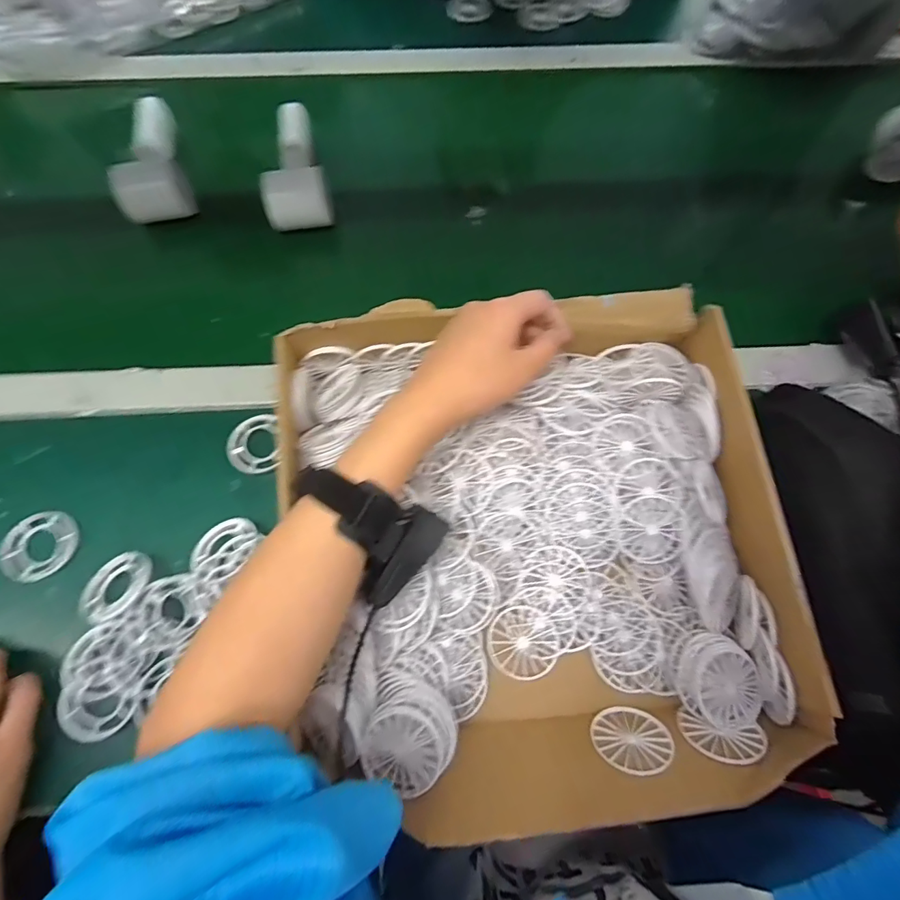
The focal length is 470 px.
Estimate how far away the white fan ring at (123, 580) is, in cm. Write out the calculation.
Edge pixels: (84, 619), (147, 556)
True size ≈ 6.7 cm
Size in pixels = sqrt((147 - 84)^2 + (619 - 556)^2) = 89 px
Distance = focal length * true size / size in pixels = 470 * 6.7 / 89 = 35.4 cm
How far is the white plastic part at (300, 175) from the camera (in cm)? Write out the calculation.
Edge pixels: (278, 106), (310, 229)
True size ≈ 13.3 cm
Size in pixels = sqrt((310 - 278)^2 + (229 - 106)^2) = 127 px
Distance = focal length * true size / size in pixels = 470 * 13.3 / 127 = 49.2 cm
